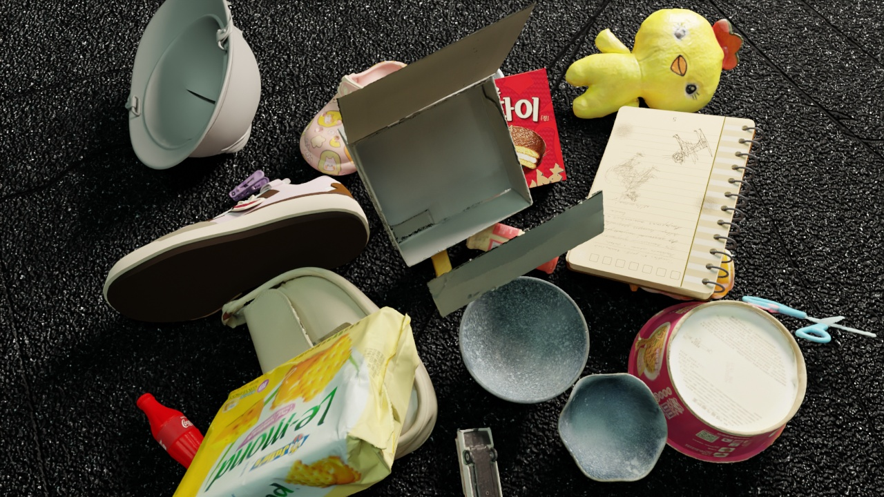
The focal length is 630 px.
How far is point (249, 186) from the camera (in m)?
0.777
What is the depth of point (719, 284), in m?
0.684
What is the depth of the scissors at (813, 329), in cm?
68.1
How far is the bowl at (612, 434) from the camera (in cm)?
65.5
